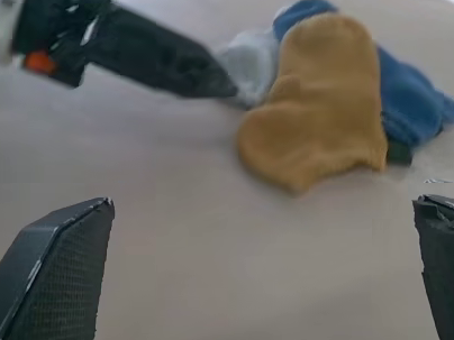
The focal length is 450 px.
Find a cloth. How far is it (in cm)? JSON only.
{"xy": [316, 128], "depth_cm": 28.7}
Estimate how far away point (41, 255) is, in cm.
6.9
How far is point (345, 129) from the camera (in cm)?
28.6
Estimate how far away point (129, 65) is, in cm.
22.6
